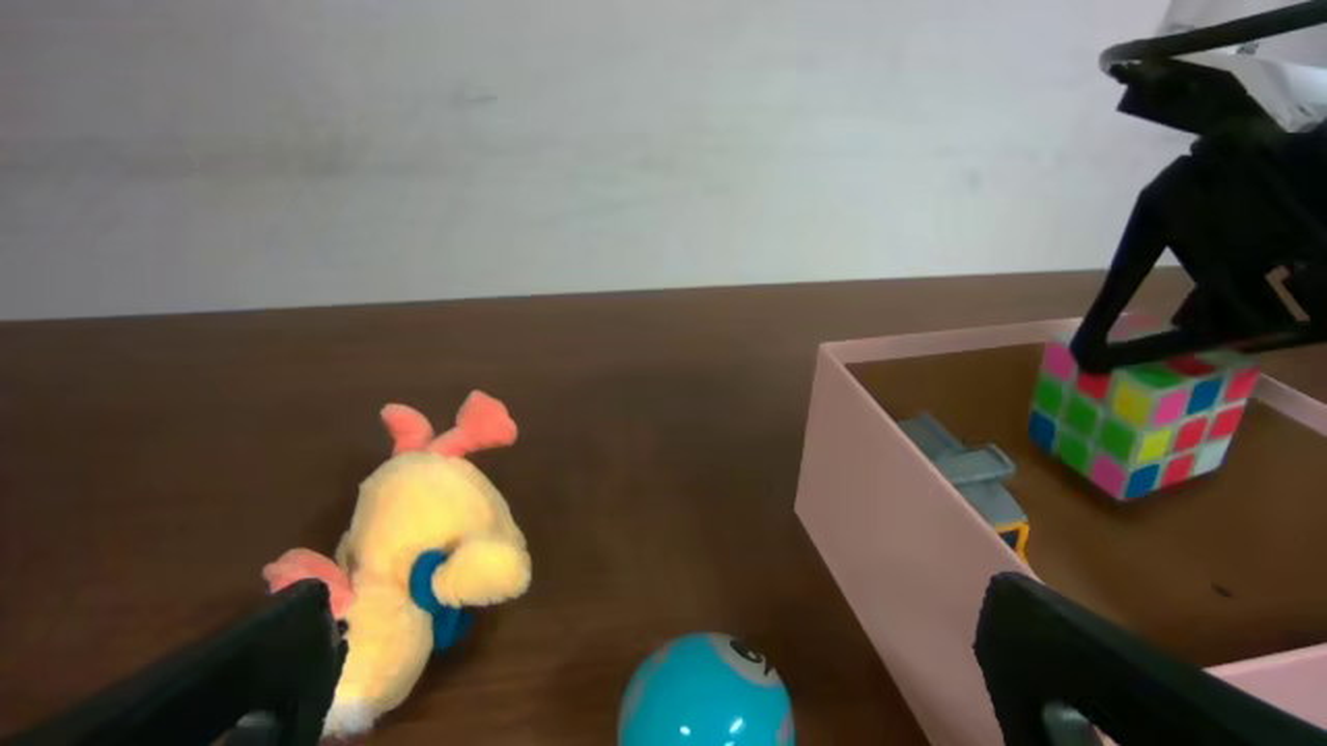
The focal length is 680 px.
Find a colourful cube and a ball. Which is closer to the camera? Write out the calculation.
Colourful cube: pixel (1141, 423), depth ≈ 27.7 cm
Ball: pixel (708, 695), depth ≈ 20.7 cm
Compare the depths: 20.7 < 27.7
Closer: ball
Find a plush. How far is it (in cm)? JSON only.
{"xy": [430, 560], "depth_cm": 26.5}
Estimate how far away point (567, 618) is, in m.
0.304
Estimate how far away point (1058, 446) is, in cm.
33.1
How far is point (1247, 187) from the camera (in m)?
0.216
